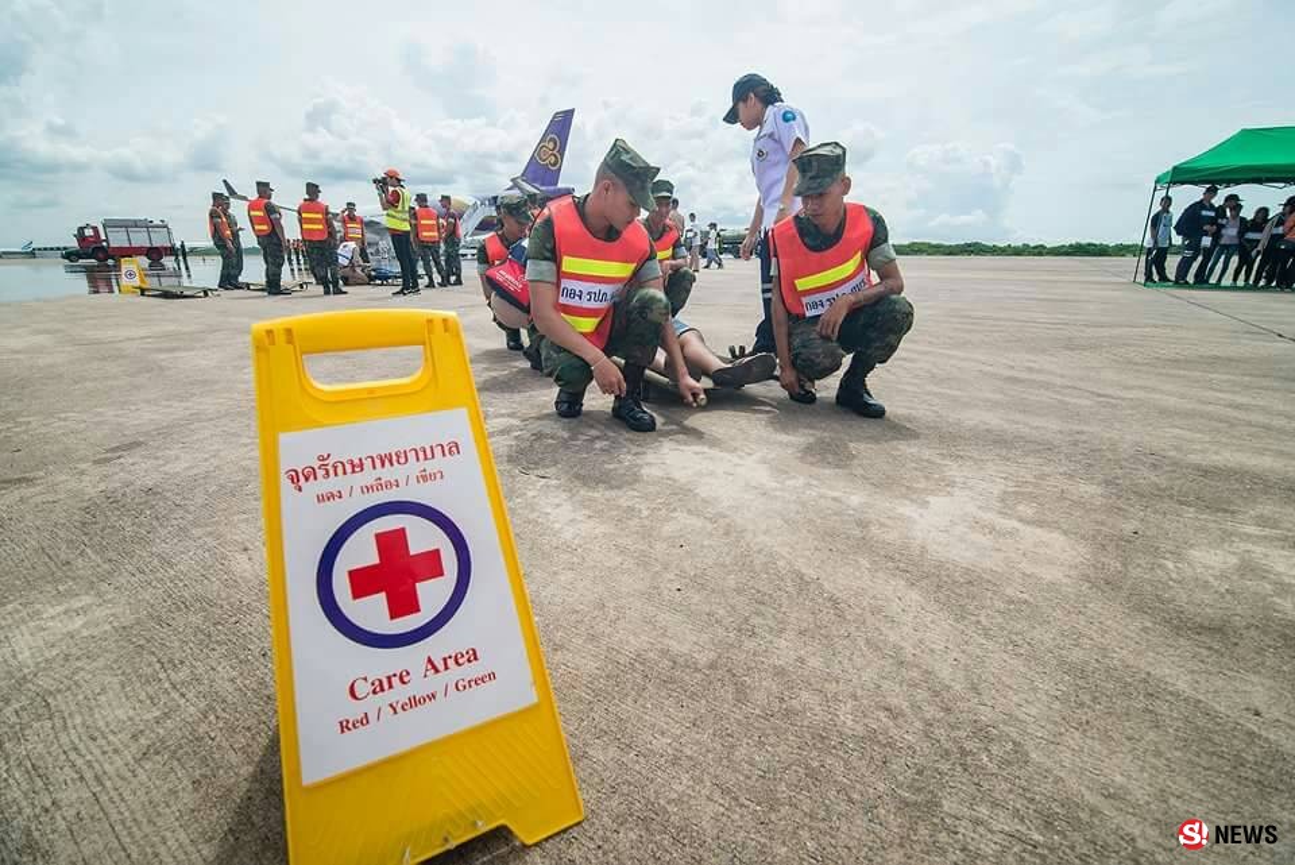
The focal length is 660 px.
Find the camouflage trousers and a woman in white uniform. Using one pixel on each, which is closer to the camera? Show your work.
Camouflage trousers: pixel (851, 339), depth ~ 306.6 cm
Woman in white uniform: pixel (768, 173), depth ~ 350.5 cm
Comparison: 306.6 < 350.5
Closer to the camera: camouflage trousers
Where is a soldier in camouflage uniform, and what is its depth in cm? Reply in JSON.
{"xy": [626, 304], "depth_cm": 292.2}
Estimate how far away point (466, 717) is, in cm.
121.3
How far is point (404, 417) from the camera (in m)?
1.236
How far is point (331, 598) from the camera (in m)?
1.188
